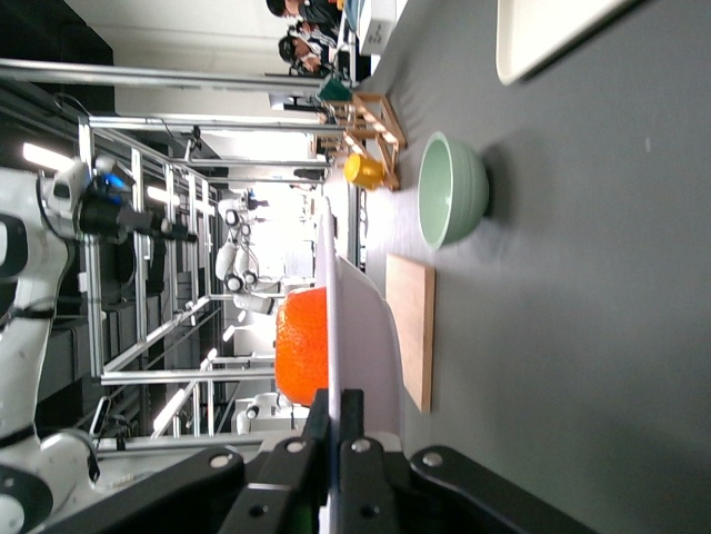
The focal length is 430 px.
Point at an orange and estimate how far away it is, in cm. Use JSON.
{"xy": [302, 330], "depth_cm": 20.3}
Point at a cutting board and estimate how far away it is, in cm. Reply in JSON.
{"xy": [408, 278], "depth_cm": 79.4}
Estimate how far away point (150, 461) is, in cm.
130.8
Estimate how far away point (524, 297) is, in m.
0.41
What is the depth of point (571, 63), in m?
0.33
